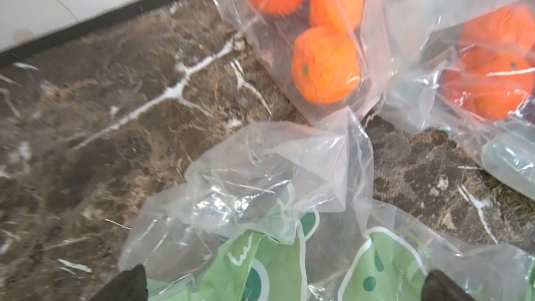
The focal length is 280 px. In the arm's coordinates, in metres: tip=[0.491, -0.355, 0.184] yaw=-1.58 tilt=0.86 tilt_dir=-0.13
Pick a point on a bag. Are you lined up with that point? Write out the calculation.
Bag: pixel (530, 85)
Spot straight below the gripper: (257, 263)
Error right in the image: about 0.253 m
Error up in the image: about 0.143 m
Image right, in the arm's axes = (cos(yaw), sin(yaw)) = (cos(-1.58), sin(-1.58)) = (-0.009, -1.000)
Image up, in the arm's axes = (-sin(yaw), cos(yaw)) = (1.000, -0.009)
Move = error right * image right + error up * image up = 0.253 * (-0.009, -1.000) + 0.143 * (1.000, -0.009) = (0.141, -0.254) m
Target = tip + move = (0.491, -0.355) + (0.141, -0.254) = (0.632, -0.609) m
Length of the move = sqrt(0.141^2 + (-0.254)^2) = 0.291 m
Lined up (within 0.02 m)? 0.291 >= 0.02, so no
